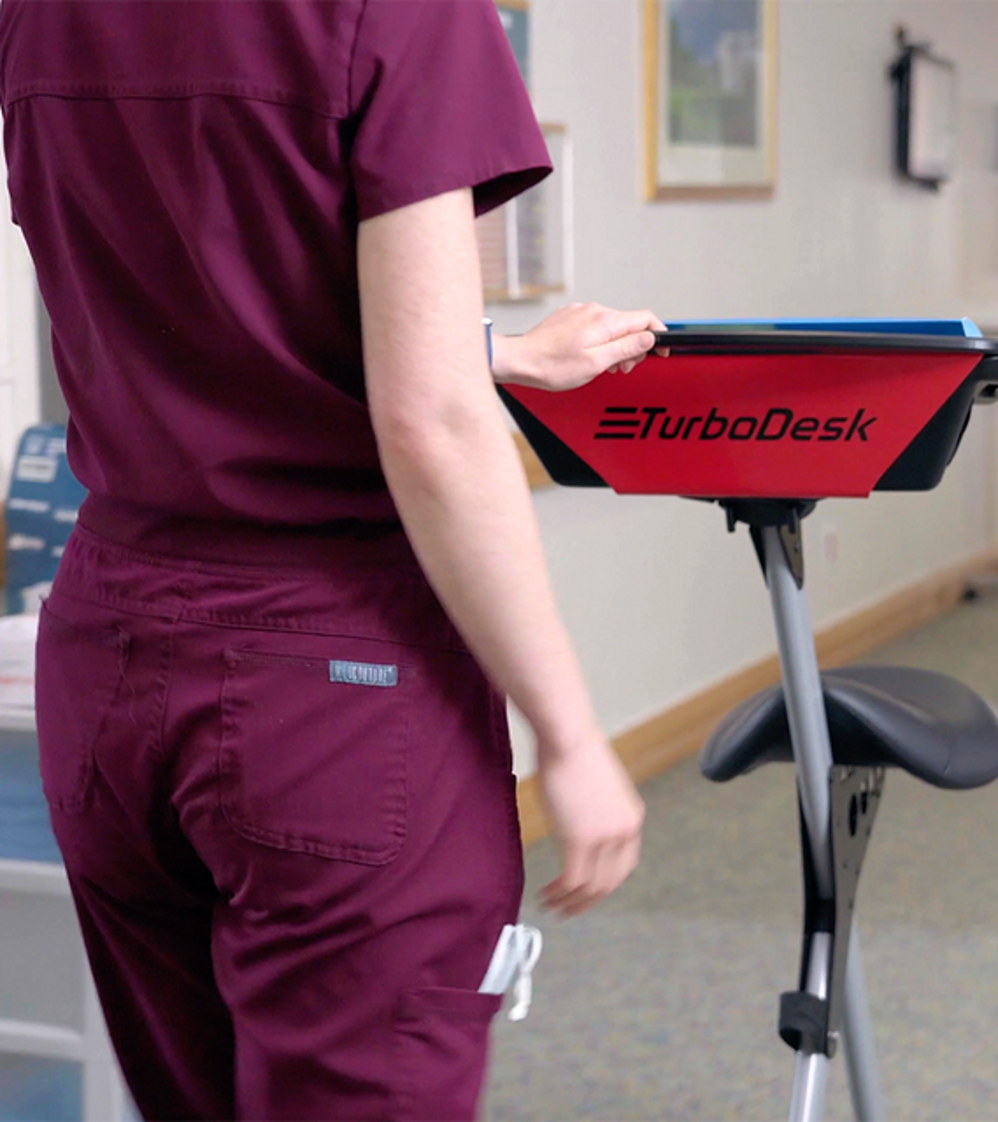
camera-to-back pocket of scrub pants @ 318,751 distance - 1.7m
